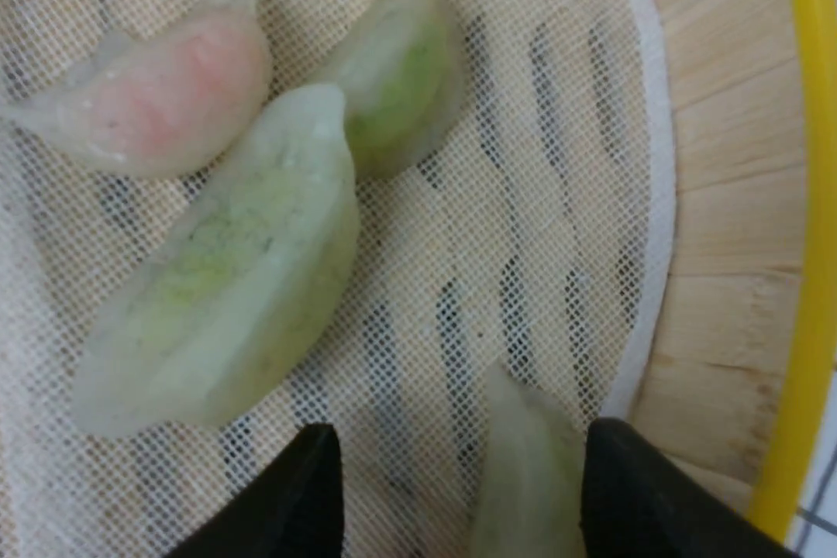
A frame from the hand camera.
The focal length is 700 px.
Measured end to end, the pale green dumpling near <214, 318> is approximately 6.2cm.
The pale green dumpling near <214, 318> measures 3.1cm across.
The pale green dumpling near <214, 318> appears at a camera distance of 11.0cm.
